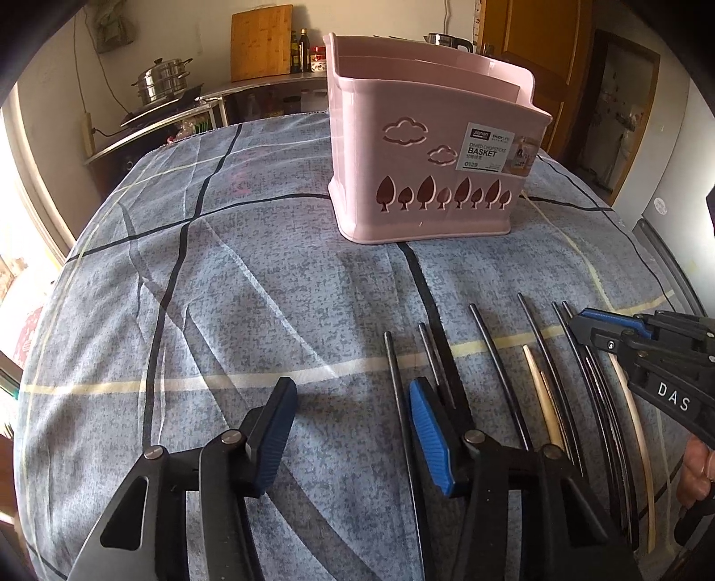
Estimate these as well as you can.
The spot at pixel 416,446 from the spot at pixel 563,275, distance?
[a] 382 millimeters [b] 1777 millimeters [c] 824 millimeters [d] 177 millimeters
d
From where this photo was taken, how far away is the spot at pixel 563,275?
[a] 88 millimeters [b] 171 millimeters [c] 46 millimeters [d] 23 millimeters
b
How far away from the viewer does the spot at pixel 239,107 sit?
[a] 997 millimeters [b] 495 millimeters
a
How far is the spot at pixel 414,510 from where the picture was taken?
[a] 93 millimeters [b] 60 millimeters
a
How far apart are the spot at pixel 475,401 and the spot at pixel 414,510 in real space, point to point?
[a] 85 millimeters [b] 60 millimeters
b
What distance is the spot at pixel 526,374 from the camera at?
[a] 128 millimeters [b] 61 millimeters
a
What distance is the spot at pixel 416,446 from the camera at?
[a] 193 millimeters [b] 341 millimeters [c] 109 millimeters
c
